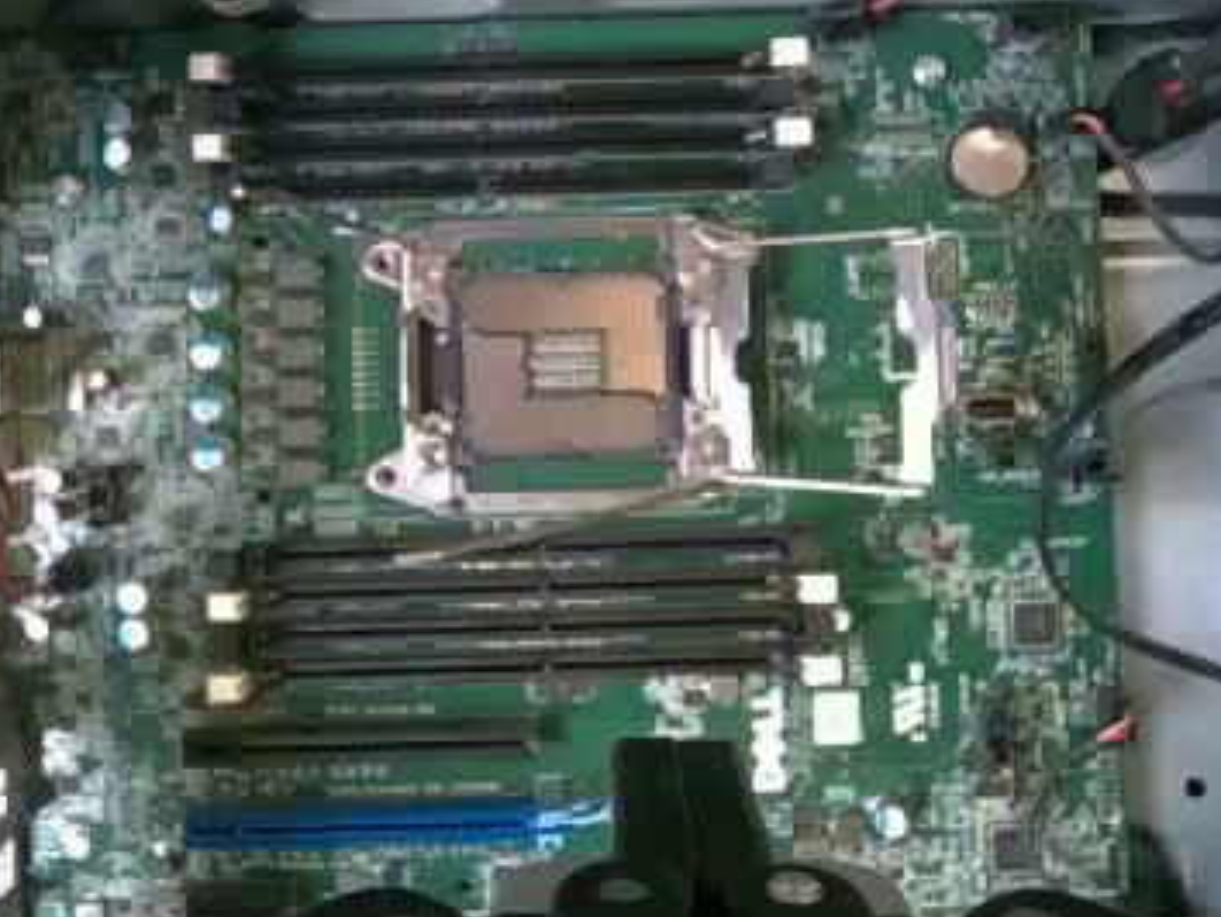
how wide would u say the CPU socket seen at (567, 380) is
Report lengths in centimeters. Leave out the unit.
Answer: 8.6
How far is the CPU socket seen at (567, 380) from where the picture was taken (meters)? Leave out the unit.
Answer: 0.356
